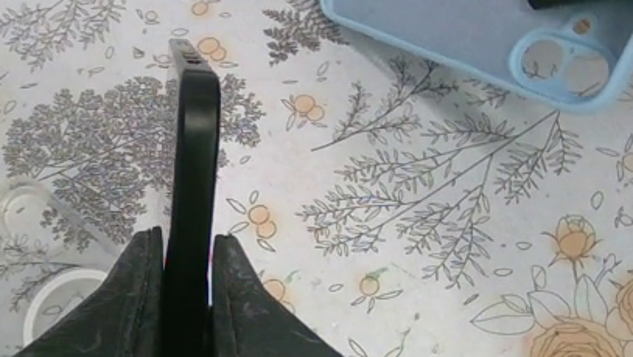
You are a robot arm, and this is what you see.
[request] Need the closer of the surface at (165, 27) and the surface at (30, 252) to the camera. Reply in plain English.
[reply] The surface at (30, 252) is in front.
[request] How far is the surface at (24, 78) from me, looking through this camera? Report lengths in mm. Reply in plain English.
[reply] Estimated at 334 mm.
[request] Tell me the distance between the surface at (30, 252) and the surface at (165, 27). Report lengths in mm. Reply in plain English.
[reply] Close to 136 mm.
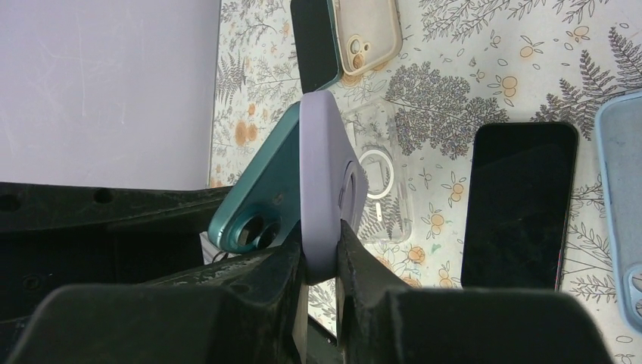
[request] Need the closer of the surface at (312, 309) and the surface at (196, 117) to the camera. Reply in plain English.
[reply] The surface at (312, 309) is in front.
[request] How far is the surface at (261, 177) from me, looking through this camera? Report lengths in mm. Reply in plain English.
[reply] Estimated at 134 mm.
[request] Tell me the distance between the surface at (593, 271) and the surface at (261, 177). Report lengths in mm. Reply in plain English.
[reply] Close to 240 mm.
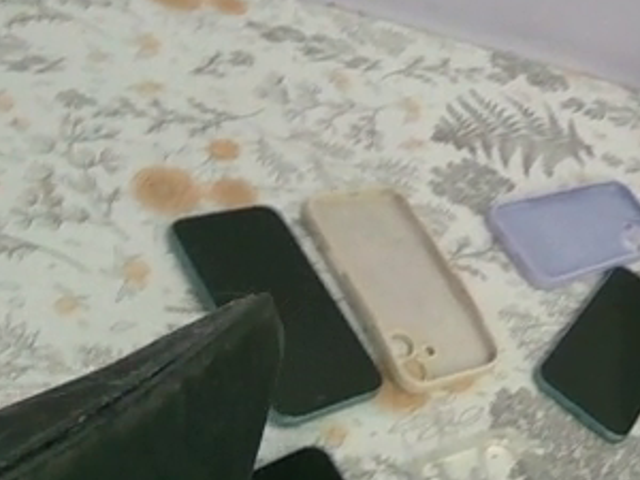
[request] Need the closer of the surface at (446, 180) and the surface at (301, 442) to the camera. Reply in plain English.
[reply] The surface at (301, 442) is in front.
[request] How far is the surface at (414, 440) from me, looking through this camera? Report lengths in mm. Reply in plain English.
[reply] Estimated at 521 mm.
[request] Tell me the distance between the surface at (446, 180) and the surface at (376, 474). Report lengths in mm. Reply in plain English.
[reply] Close to 251 mm.
